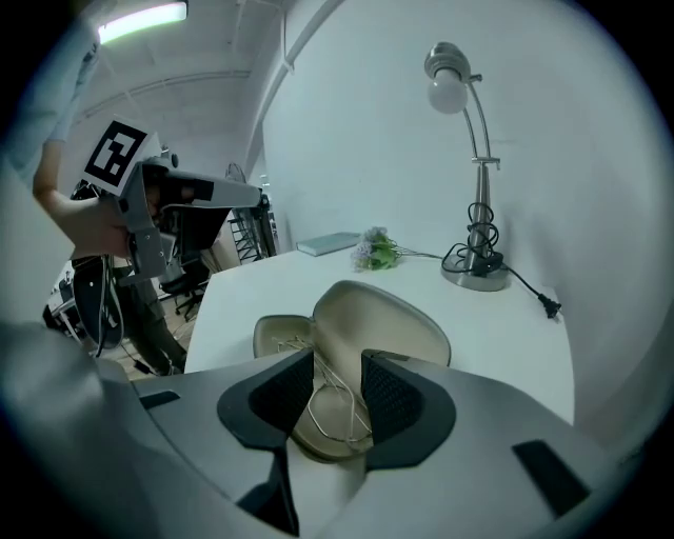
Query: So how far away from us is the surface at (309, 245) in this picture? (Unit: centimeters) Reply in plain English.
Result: In camera coordinates, the surface at (309, 245) has a depth of 58 cm.
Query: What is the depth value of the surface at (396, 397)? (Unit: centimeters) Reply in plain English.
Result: The surface at (396, 397) lies at roughly 7 cm from the camera.
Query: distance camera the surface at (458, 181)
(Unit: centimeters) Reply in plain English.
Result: The surface at (458, 181) is at a depth of 30 cm.
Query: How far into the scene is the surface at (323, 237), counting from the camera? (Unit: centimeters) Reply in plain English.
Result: The depth of the surface at (323, 237) is 69 cm.
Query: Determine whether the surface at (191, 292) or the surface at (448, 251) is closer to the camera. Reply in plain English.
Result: Of the surface at (191, 292) and the surface at (448, 251), the one in front from the camera's view is the surface at (448, 251).
